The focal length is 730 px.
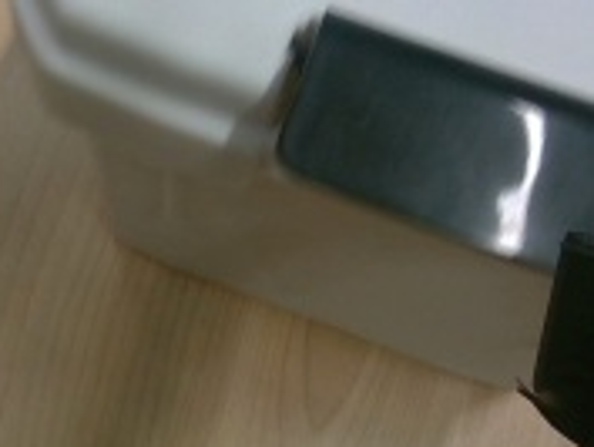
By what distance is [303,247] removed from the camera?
0.648 ft

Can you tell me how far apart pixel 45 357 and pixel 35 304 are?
1.9 cm

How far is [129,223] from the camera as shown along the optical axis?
0.227 metres

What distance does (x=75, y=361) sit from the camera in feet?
0.782

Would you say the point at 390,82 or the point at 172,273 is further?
the point at 172,273

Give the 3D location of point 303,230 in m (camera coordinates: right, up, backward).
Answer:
(0.001, -0.002, -0.189)

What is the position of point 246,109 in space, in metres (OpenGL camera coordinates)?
(-0.010, 0.021, -0.133)

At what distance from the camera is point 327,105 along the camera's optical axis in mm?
126

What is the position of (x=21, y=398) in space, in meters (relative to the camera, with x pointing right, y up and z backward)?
(-0.092, -0.059, -0.231)

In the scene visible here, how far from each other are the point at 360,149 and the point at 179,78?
3.5 centimetres

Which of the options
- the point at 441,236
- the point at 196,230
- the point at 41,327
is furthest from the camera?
the point at 41,327

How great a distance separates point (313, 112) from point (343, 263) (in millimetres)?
81

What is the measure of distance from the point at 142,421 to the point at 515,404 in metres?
0.127

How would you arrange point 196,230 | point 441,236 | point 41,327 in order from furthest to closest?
point 41,327 > point 196,230 > point 441,236

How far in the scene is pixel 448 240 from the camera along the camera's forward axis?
4.88 inches

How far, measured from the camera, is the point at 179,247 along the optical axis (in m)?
0.231

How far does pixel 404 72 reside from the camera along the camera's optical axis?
130 mm

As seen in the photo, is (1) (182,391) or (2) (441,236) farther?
(1) (182,391)

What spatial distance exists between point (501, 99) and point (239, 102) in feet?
0.146

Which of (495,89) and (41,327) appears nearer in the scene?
(495,89)

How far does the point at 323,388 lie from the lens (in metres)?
0.253

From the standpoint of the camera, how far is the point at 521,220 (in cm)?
12.6
